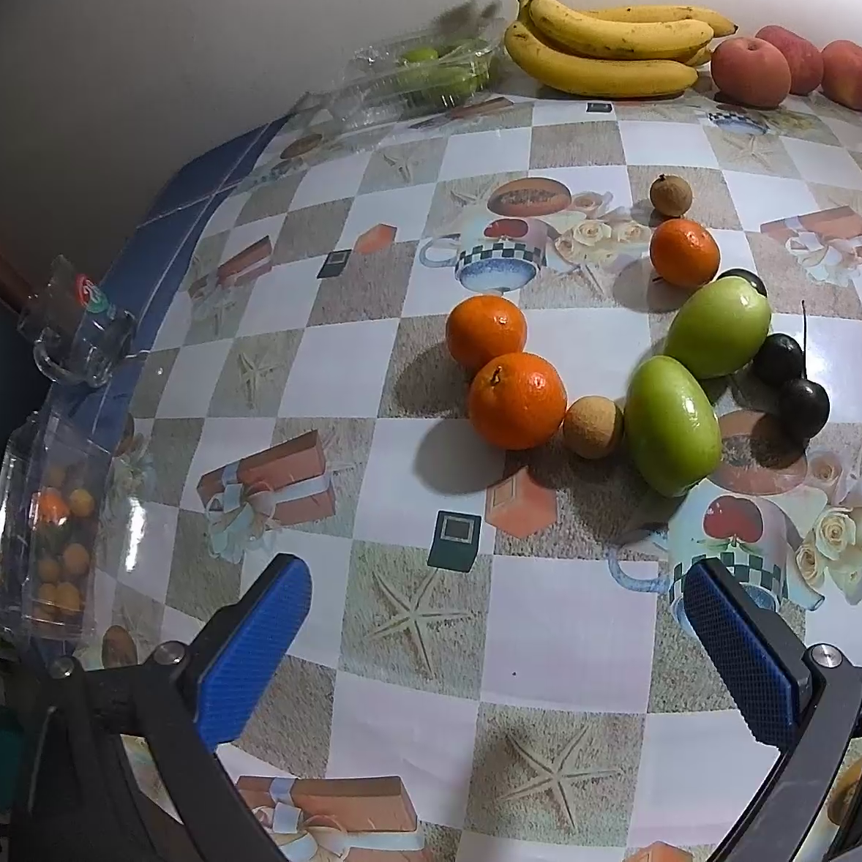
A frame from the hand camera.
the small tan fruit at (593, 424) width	2.4 centimeters
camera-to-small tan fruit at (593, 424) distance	17.1 centimeters
